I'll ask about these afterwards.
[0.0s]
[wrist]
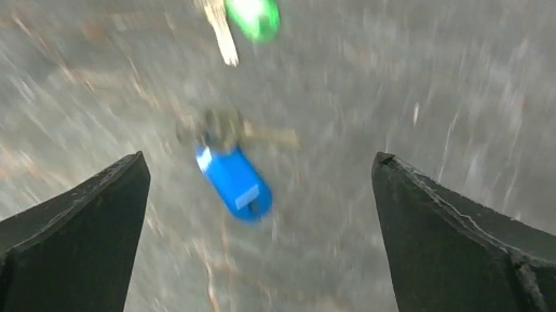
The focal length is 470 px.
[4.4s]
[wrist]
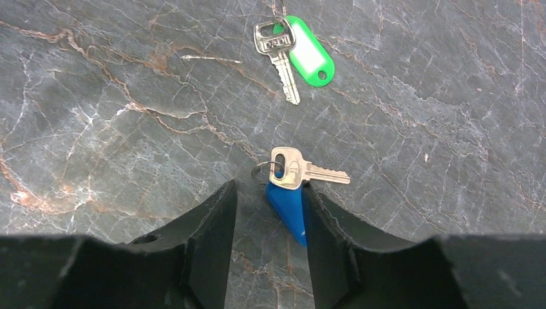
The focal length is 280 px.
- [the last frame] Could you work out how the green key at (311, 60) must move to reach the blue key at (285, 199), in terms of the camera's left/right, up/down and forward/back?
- left 1.7 cm, down 8.3 cm and back 1.4 cm
